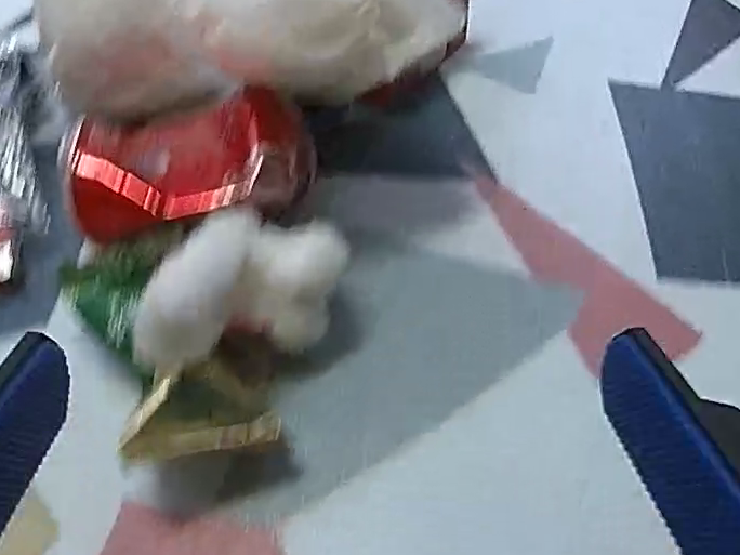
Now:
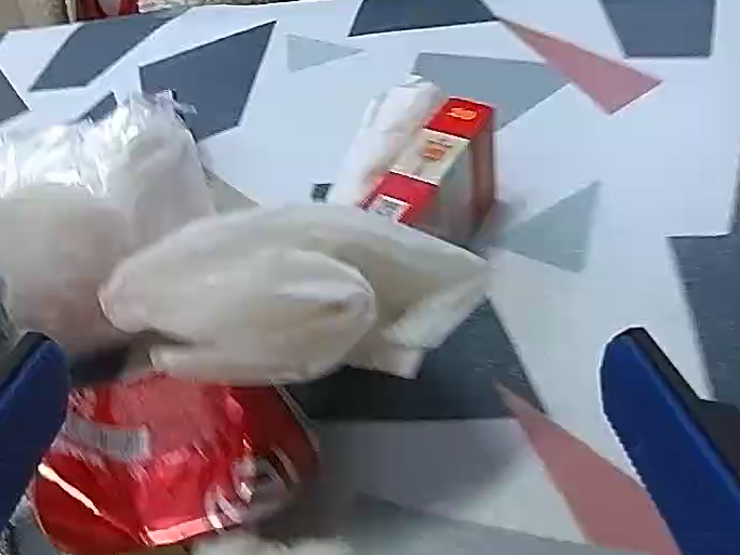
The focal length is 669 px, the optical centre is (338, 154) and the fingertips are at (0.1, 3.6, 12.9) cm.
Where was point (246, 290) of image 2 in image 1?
out of view
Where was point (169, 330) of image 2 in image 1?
[210, 28]
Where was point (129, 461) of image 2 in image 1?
[150, 172]
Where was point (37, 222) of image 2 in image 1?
out of view
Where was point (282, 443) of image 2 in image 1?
[288, 137]
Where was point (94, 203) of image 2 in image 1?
out of view
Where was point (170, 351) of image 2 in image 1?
[204, 55]
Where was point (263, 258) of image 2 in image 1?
out of view
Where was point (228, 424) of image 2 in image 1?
[242, 128]
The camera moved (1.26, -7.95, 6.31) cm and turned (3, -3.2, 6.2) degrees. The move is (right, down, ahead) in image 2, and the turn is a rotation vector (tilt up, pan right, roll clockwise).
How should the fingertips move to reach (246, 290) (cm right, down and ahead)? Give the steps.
Same point in image 1: out of view, so can't triangulate
Estimated depth ≈ 17.0 cm
Right of the camera = (x - centre x) * depth / focal length = (246 - 338) * 17.0 / 669 = -2.3 cm
Down from the camera = (y - centre y) * depth / focal length = (290 - 154) * 17.0 / 669 = 3.5 cm
From the fingertips = (right, down, depth) - fingertips = (-2.3, 3.5, 17.0) - (0.1, 3.6, 12.9) = (-2.4, -0.1, 4.1) cm
Is that point where the fingertips would close? no
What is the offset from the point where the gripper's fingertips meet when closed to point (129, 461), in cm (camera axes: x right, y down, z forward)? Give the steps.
Same point in image 1: (150, 172)
Lens distortion: too large to triangulate
Estimated depth ≈ 19.4 cm
Right of the camera ≈ -6.8 cm
Down from the camera ≈ 10.0 cm
From the fingertips = (right, down, depth) - fingertips = (-6.8, 10.0, 19.4) - (0.1, 3.6, 12.9) = (-6.9, 6.4, 6.5) cm
Is that point where the fingertips would close? no
